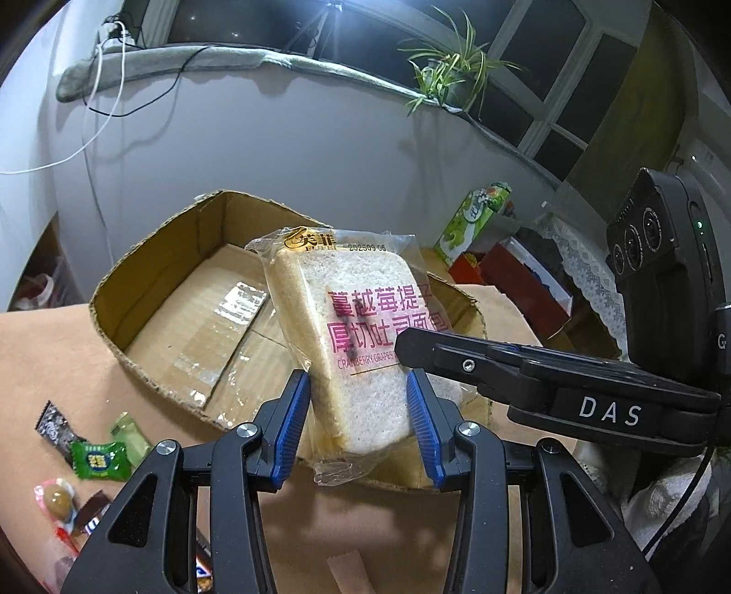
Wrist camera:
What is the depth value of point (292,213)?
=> 8.9 in
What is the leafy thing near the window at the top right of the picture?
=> It is a green plant with long, thin leaves.
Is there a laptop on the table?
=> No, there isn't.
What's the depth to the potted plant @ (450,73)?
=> 16.3 in
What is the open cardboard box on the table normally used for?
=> It is normally used for holding or carrying things.
